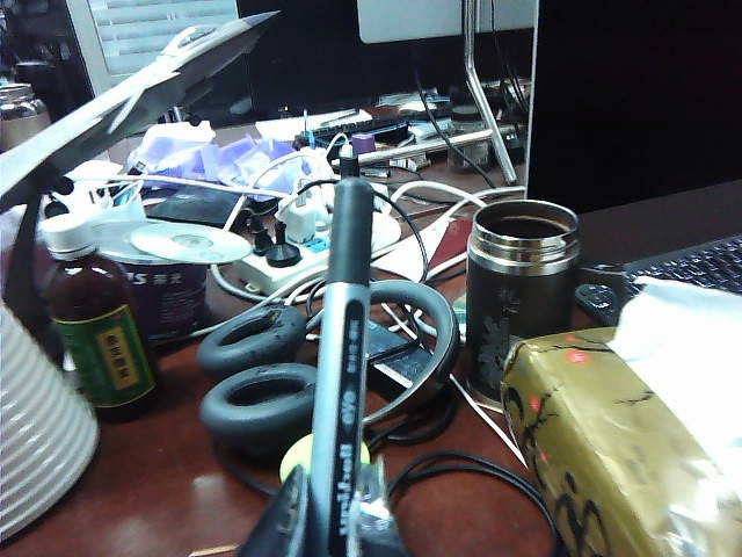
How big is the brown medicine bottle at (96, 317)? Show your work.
Real span ≈ 17.7 cm
Edges: (60, 214), (131, 418)
Span in pixels = √((131 − 60)² + (418 − 214)²) = 216 px
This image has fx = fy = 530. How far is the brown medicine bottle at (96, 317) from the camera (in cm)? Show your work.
Depth = focal length × real span ÷ span in pixels = 530 × 17.7 ÷ 216 = 43.4 cm
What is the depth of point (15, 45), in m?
2.438
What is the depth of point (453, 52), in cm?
91.8
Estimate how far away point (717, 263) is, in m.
0.566
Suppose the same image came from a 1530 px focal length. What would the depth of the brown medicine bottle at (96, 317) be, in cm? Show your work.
Depth = focal length × real span ÷ span in pixels = 1530 × 17.7 ÷ 216 = 125.4 cm
